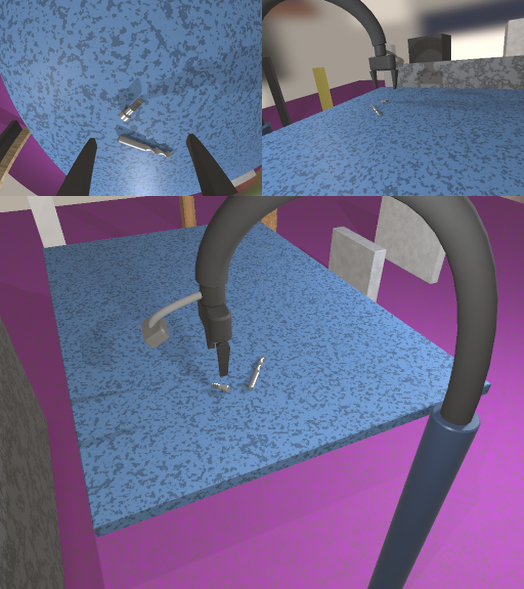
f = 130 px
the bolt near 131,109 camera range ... 176 millimeters
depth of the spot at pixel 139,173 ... 291 millimeters
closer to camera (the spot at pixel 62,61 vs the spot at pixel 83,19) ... the spot at pixel 83,19
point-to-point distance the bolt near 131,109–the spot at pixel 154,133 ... 74 millimeters
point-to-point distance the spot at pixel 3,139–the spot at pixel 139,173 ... 1631 millimeters
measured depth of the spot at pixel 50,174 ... 1924 millimeters
